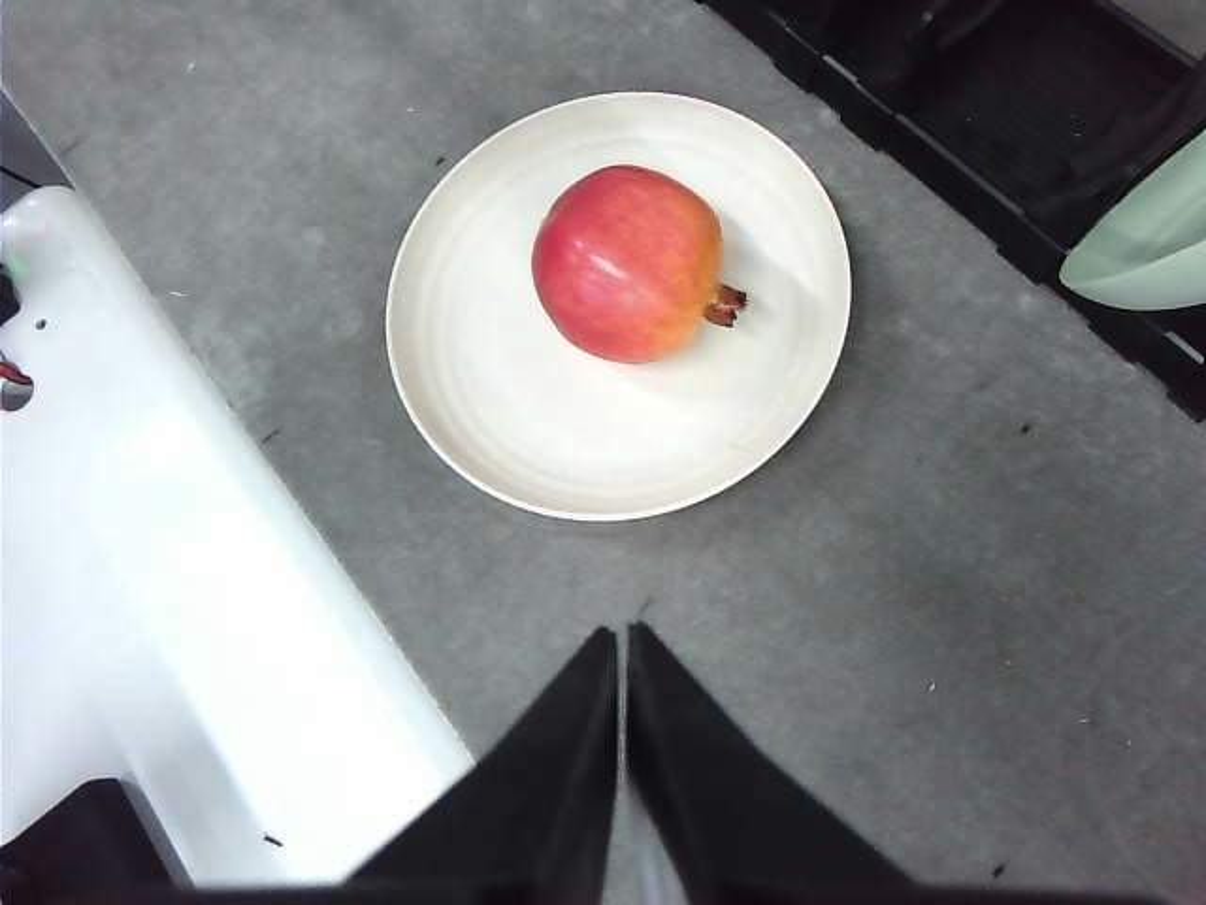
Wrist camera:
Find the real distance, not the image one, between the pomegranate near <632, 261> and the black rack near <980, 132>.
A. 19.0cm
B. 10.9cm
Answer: A
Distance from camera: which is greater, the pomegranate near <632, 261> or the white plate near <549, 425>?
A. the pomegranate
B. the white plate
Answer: B
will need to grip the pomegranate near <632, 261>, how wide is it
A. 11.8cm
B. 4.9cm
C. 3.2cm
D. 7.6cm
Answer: D
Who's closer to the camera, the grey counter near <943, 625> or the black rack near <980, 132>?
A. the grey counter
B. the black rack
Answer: A
